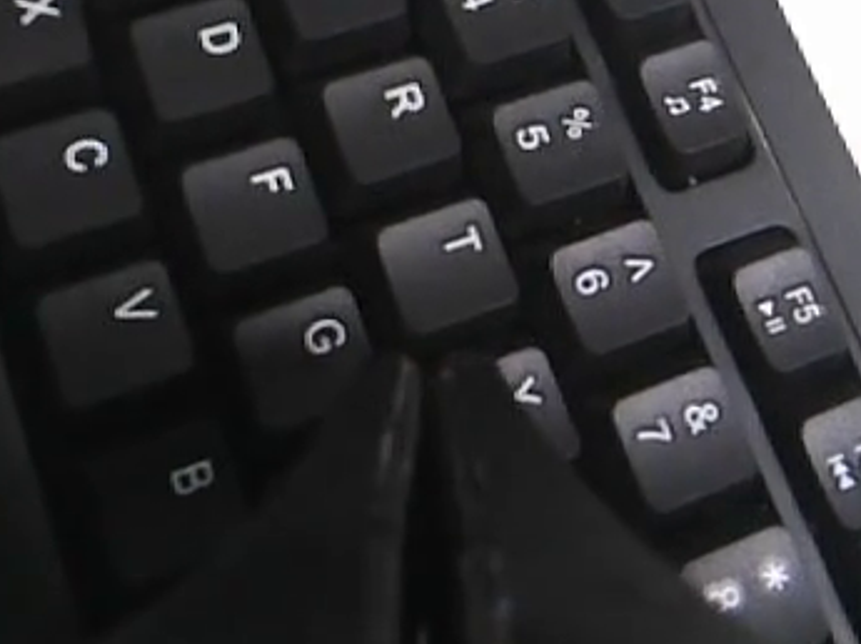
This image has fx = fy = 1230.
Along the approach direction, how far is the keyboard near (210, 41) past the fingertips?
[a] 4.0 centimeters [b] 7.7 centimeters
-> [a]
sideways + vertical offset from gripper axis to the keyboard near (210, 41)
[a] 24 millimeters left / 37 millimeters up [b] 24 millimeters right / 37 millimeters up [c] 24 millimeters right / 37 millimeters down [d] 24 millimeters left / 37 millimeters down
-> [a]
